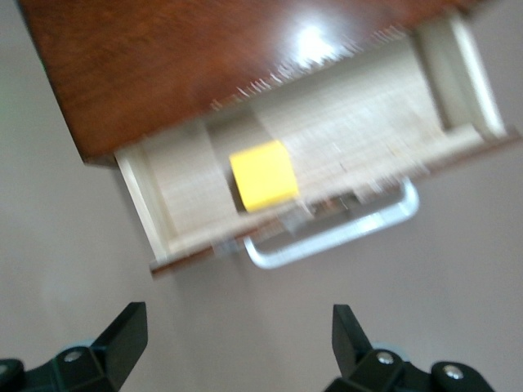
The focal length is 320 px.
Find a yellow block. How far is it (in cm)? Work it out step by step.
Location: (262, 167)
Edges: (255, 147), (273, 204)
Span in pixels = sqrt((273 - 255)^2 + (204 - 147)^2) = 60 px
Real span: about 5.4 cm
Distance from the camera = focal length * real span / span in pixels = 320 * 5.4 / 60 = 28.8 cm
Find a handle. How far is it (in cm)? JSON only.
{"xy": [398, 212], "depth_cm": 29.6}
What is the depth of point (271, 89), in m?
0.327
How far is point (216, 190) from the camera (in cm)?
33.2
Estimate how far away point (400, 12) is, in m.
0.236
